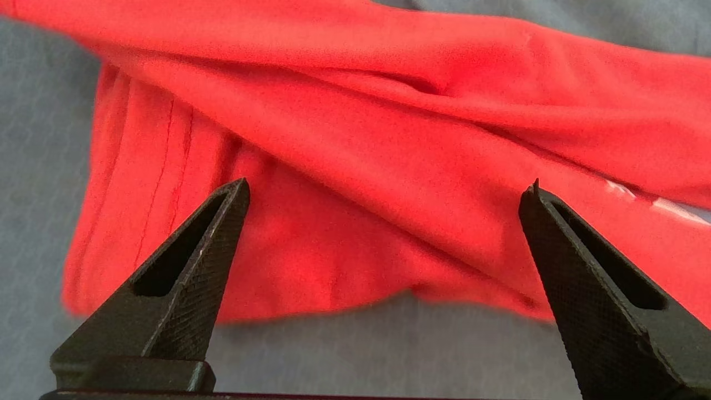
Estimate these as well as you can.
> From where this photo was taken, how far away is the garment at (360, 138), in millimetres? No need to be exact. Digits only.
131
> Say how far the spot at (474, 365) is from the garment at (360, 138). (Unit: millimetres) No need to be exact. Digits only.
103
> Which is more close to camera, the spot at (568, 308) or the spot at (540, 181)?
spot at (568, 308)
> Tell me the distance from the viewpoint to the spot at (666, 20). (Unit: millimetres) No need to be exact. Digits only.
192
